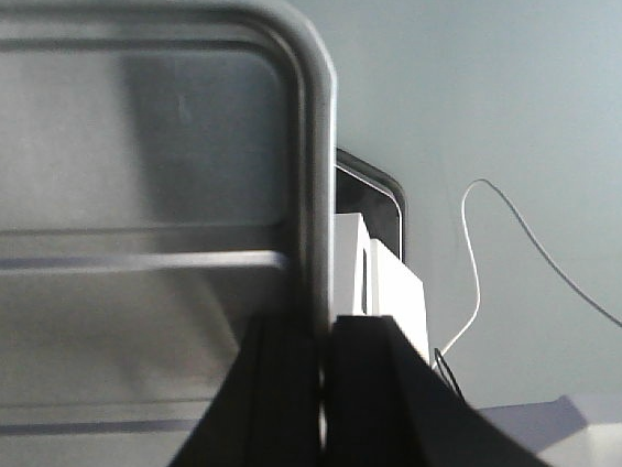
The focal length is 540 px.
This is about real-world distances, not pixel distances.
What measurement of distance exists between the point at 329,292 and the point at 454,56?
0.910m

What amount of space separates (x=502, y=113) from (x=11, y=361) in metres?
0.954

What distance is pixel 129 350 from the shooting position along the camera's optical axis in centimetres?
9.3

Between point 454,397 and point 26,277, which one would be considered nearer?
point 454,397

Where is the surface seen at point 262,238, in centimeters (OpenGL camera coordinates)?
(-0.8, -0.1, -8.6)

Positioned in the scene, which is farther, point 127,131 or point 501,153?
point 501,153

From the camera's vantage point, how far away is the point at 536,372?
1.177 meters

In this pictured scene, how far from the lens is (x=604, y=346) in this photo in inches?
45.32

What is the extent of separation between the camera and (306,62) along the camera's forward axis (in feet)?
0.332

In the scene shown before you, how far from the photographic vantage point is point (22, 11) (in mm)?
95

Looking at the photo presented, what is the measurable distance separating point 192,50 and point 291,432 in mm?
69

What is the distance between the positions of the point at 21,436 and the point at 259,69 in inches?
3.82

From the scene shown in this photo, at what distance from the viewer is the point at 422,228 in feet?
3.470

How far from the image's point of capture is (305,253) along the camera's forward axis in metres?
0.110

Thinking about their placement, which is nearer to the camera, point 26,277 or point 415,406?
point 415,406

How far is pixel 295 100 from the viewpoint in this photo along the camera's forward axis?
0.107m

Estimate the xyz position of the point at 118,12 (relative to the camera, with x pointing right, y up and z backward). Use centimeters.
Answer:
(-3.4, 3.9, -9.4)
